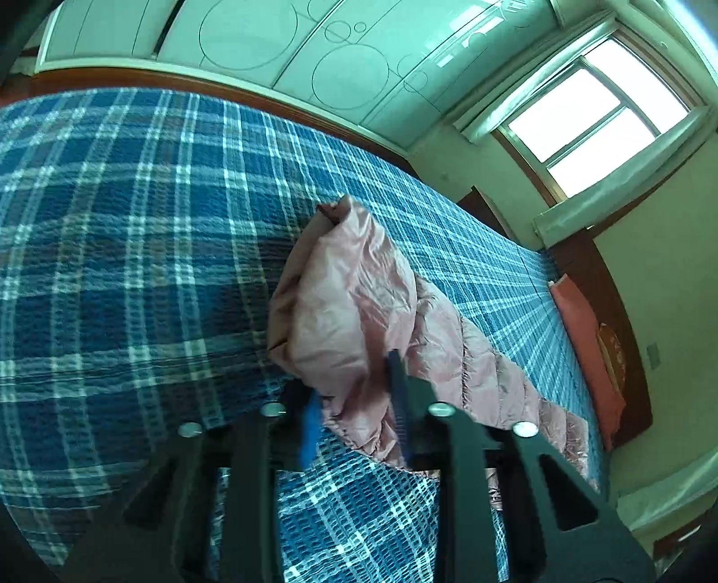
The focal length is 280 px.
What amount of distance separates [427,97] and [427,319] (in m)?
2.148

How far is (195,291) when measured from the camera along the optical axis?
0.134 metres

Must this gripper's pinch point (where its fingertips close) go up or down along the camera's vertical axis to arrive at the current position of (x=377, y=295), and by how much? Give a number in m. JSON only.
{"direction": "up", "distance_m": 0.033}

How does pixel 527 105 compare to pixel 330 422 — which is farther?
pixel 527 105

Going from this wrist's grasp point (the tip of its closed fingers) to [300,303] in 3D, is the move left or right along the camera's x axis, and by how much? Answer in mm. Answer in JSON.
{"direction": "left", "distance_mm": 24}

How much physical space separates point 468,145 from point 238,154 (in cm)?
213.9

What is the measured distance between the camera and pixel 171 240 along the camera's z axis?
5.25 inches

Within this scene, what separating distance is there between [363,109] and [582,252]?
5.718 ft

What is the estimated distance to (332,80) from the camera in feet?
4.359

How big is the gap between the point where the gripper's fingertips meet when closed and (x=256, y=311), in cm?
6.8

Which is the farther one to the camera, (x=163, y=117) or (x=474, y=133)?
(x=474, y=133)

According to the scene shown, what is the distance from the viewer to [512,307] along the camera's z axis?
0.459 m

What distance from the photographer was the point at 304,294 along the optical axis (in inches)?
4.43

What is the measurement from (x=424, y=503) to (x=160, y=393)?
0.191 m

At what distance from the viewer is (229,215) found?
167mm

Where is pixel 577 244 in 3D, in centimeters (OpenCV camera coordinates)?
(139.6, -30.2, 135.9)

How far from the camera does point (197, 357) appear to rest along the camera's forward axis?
120 millimetres

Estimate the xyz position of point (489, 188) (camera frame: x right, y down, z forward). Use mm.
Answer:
(938, -743, 1749)

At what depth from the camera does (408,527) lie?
0.463 feet

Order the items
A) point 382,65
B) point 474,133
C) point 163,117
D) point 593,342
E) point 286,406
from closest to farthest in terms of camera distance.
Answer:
point 286,406 < point 163,117 < point 593,342 < point 382,65 < point 474,133

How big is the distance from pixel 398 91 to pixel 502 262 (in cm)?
164.8

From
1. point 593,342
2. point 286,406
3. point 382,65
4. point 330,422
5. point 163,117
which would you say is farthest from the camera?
point 382,65

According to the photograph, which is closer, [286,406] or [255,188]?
[286,406]

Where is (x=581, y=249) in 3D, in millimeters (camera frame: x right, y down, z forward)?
(1421, -272, 1342)

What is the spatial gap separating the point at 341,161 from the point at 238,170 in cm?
13.2

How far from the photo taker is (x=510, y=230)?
1575 mm

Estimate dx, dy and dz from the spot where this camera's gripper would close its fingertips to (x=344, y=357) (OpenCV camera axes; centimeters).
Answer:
(-0.6, -0.8, -2.1)
